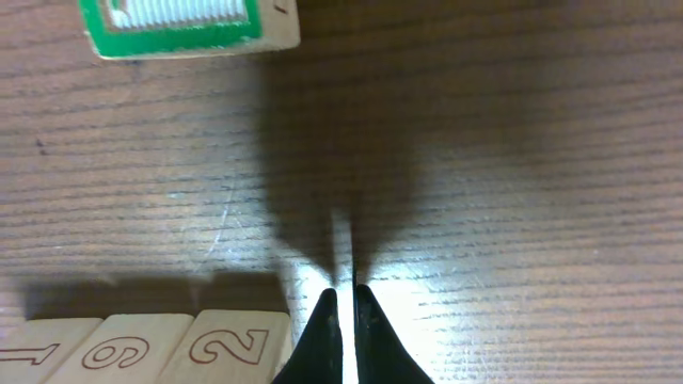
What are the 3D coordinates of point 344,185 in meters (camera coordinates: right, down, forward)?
(0.002, -0.001, 0.093)

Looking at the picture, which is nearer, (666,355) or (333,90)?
(333,90)

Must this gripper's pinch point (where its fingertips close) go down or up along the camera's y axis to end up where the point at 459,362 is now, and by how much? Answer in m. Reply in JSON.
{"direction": "down", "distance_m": 0.022}

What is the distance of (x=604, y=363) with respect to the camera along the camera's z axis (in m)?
0.110

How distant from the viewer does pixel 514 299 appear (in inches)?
4.06

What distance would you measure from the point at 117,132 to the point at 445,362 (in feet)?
0.394

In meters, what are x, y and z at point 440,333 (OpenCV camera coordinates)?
(0.032, 0.045, 0.109)

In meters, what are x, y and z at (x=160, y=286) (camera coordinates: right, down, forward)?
(-0.056, 0.030, 0.108)

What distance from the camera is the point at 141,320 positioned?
0.357ft

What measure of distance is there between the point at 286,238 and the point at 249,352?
0.032 metres

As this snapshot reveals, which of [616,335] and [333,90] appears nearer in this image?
[333,90]

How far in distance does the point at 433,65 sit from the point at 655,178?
0.065 meters

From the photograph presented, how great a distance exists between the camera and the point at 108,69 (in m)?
0.085

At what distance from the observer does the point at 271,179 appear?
0.306 ft

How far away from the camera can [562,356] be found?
4.32 inches

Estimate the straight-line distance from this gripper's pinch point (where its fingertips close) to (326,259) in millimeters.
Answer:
16

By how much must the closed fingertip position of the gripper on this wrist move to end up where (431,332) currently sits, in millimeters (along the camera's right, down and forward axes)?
(30, 10, 14)

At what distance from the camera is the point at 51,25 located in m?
0.082

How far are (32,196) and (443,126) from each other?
11.7 centimetres

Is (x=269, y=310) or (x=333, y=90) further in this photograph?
(x=269, y=310)

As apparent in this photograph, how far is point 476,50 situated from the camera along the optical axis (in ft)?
0.260

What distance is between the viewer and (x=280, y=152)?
9.1 centimetres

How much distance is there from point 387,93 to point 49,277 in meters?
0.119

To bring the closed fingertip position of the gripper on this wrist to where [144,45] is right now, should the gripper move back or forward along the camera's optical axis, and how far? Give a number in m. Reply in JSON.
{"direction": "back", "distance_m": 0.041}

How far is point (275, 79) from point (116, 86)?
41mm
